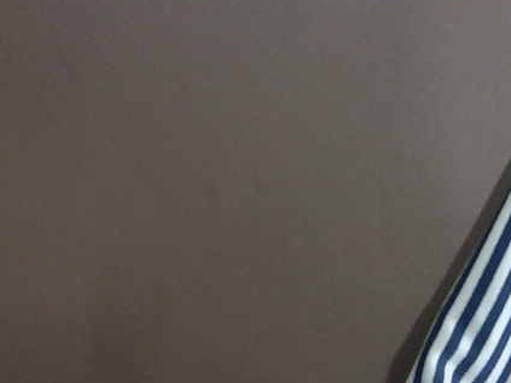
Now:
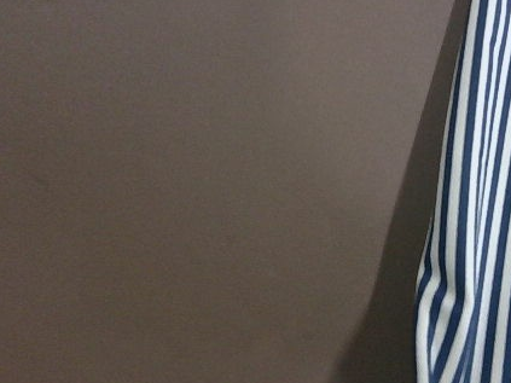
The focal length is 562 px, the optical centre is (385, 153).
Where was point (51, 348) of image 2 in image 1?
[27, 251]
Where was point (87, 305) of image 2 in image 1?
[80, 213]
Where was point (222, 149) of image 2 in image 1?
[279, 77]
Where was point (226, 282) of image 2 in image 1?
[242, 230]
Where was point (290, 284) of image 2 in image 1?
[315, 254]
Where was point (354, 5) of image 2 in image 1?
out of view
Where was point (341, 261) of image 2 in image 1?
[381, 243]
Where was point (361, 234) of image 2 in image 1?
[413, 219]
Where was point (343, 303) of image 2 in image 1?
[370, 294]
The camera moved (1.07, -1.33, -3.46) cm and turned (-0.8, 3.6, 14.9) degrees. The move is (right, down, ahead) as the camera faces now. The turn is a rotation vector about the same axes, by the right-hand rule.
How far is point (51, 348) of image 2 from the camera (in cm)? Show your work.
Same point in image 1: (27, 251)
Lens distortion: small
Without the rotation = (27, 251) rotated by (0.8, -3.6, -14.9) degrees = (15, 344)
Shift in x = 15 - 51 = -36 px
Pixels from centre = 15 - 385 = -370 px
Depth = (focal length * move right - pixels from centre * move ahead) / shift = (562 * 1.07 - (-370) * (-3.46)) / (-36) = (601.34 - 1280.2) / (-36) = -678.86 / (-36) = 18.9 cm
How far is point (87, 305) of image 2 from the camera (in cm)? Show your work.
Same point in image 1: (80, 213)
Lens distortion: small
Without the rotation = (80, 213) rotated by (0.8, -3.6, -14.9) degrees = (60, 291)
Shift in x = 60 - 87 = -27 px
Pixels from centre = 60 - 385 = -325 px
Depth = (focal length * move right - pixels from centre * move ahead) / shift = (562 * 1.07 - (-325) * (-3.46)) / (-27) = (601.34 - 1124.5) / (-27) = -523.16 / (-27) = 19.4 cm
